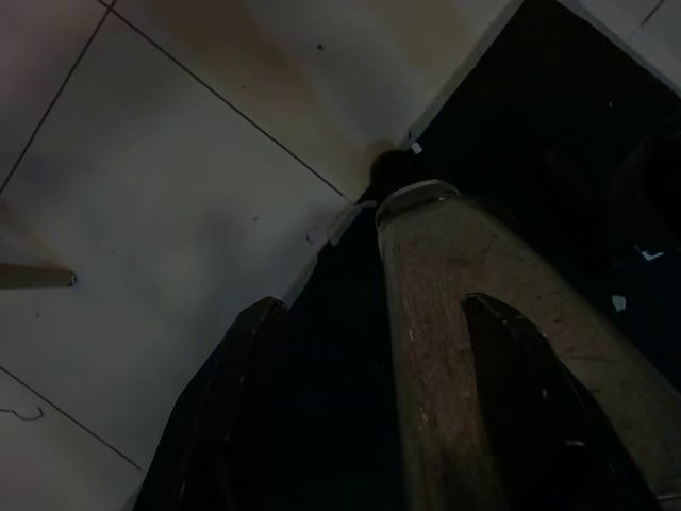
please estimate depth for the surface at x=305, y=246
Use metres.
0.680 m

Depth of the surface at x=119, y=289 from the viewer in metres?
0.716 m

What's the camera's distance to the surface at x=599, y=96 in metres?
0.611 m

Tell me how far into the scene the surface at x=186, y=109 sits, measured from the camera. Use metres.
0.655 m

Camera distance of the surface at x=605, y=119 in metres?
0.615 m

Determine whether the surface at x=269, y=333 is positioned at a distance of less than 0.052 m from the camera. (yes/no)
No

